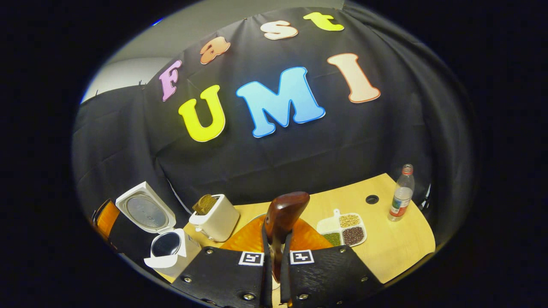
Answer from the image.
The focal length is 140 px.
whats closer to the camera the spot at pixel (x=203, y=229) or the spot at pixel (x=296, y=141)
Pretty sure it's the spot at pixel (x=203, y=229).
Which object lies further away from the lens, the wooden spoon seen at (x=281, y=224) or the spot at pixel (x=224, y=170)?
The more distant is the spot at pixel (x=224, y=170).
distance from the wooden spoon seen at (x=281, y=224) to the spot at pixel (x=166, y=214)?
About 56.9 cm.
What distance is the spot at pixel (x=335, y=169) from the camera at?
63.6 cm.
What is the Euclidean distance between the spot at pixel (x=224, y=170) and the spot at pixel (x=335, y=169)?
Estimated: 59.6 cm.
